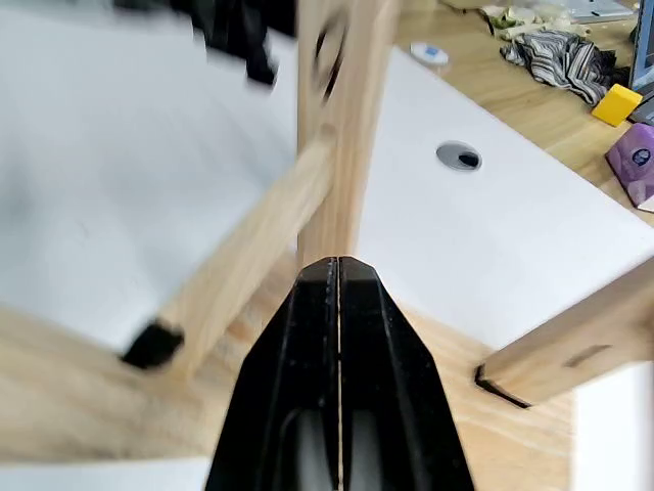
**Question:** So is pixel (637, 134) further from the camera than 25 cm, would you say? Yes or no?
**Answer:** Yes

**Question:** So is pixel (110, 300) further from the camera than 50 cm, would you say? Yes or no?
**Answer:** No

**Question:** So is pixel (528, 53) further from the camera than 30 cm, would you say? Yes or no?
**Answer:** Yes

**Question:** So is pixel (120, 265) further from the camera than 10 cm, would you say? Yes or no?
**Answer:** Yes

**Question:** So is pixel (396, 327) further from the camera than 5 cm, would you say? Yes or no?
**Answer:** Yes

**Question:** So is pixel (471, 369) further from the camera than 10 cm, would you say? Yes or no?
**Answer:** Yes

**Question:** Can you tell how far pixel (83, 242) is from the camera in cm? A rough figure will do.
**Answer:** Roughly 25 cm

